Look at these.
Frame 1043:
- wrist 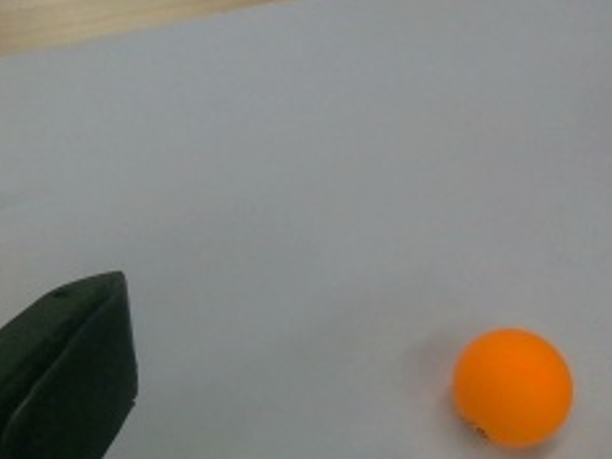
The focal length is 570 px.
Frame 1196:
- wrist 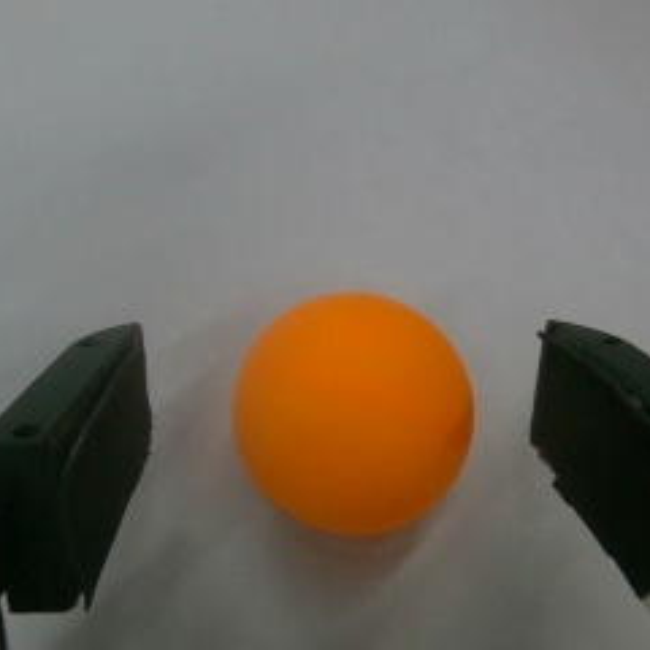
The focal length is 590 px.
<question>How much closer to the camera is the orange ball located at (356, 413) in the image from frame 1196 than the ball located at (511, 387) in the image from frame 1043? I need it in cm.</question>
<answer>9.7</answer>
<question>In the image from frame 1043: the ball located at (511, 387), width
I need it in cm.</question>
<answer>3.9</answer>
